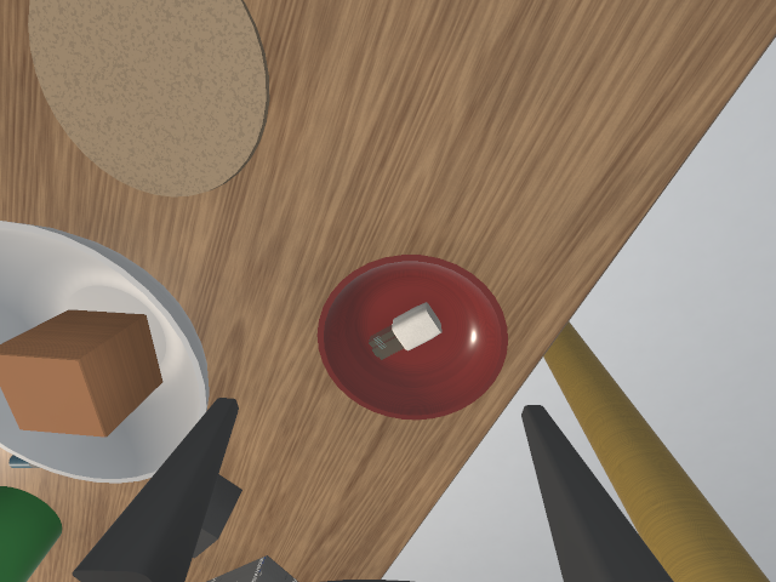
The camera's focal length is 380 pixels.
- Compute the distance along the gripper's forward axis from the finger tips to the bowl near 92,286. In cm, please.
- Around 8.2 centimeters forward.
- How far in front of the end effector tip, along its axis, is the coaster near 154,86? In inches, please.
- Estimated 3.9 inches.
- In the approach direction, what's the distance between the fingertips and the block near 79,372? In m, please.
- Approx. 0.031 meters.
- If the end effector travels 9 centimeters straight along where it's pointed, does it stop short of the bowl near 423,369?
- No.
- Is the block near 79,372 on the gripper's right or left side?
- Left, that's it.
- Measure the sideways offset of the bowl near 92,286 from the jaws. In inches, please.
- About 6.1 inches left, I think.
